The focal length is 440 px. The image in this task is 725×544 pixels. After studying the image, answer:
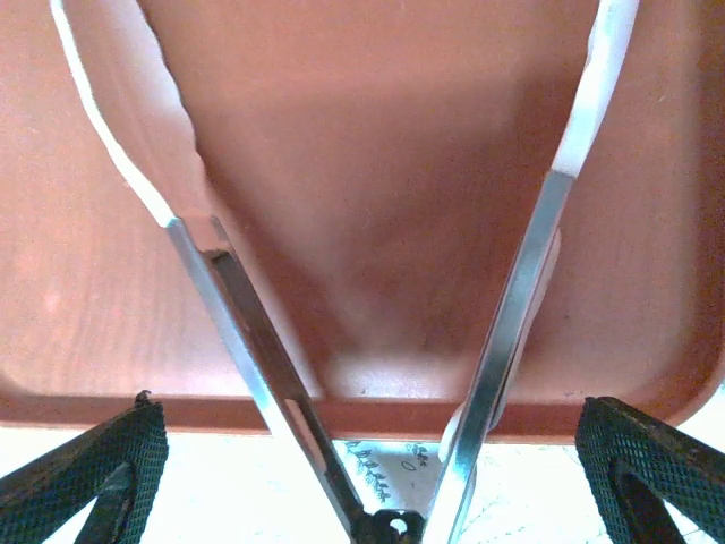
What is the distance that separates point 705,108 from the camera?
0.126 metres

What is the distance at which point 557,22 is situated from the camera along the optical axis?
0.131 meters

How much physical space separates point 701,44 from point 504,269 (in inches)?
3.29

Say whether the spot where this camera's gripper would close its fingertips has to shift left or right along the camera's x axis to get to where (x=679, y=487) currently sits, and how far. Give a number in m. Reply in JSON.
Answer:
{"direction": "right", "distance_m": 0.046}

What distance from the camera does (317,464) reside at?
0.416ft

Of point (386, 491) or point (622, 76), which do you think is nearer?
point (622, 76)

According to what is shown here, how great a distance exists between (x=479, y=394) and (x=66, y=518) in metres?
0.083

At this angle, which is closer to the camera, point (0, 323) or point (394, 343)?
point (394, 343)

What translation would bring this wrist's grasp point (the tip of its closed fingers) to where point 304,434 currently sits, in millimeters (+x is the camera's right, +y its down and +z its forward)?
(-19, 14, 32)

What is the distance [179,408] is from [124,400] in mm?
24

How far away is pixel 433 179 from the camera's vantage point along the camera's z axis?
0.140 metres

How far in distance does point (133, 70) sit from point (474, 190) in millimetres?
114

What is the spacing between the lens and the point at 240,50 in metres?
0.146

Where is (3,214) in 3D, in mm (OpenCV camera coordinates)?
(-135, -23, 164)

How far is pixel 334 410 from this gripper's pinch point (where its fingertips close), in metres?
0.054

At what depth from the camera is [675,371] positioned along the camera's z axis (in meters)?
0.131

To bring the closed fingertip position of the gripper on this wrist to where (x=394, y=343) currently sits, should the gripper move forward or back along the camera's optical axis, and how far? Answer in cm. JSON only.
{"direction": "forward", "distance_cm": 5.0}

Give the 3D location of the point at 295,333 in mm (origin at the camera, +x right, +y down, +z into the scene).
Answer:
(-24, 20, 150)

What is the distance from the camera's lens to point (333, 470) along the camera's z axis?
0.132 metres

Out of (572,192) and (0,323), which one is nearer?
(572,192)

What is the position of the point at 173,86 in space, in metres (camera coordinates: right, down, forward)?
(-0.064, -0.064, 0.148)

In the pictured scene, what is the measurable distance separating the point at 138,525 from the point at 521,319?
91 millimetres

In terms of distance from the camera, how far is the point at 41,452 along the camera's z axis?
0.172 m

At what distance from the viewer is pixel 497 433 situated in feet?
0.439

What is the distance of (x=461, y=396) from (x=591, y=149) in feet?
0.285
